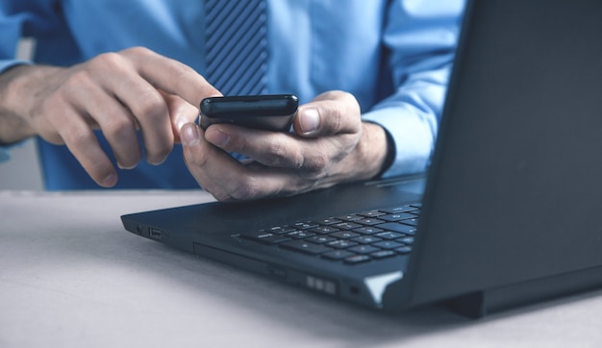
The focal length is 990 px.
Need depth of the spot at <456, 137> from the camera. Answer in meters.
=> Around 0.547 meters.
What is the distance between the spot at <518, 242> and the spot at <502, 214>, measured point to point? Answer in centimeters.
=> That's roughly 2.4 centimeters.
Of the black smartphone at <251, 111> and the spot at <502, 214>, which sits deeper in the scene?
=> My answer is the black smartphone at <251, 111>.
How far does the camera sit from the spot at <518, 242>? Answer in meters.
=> About 0.589 meters.
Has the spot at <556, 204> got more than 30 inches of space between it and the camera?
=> No
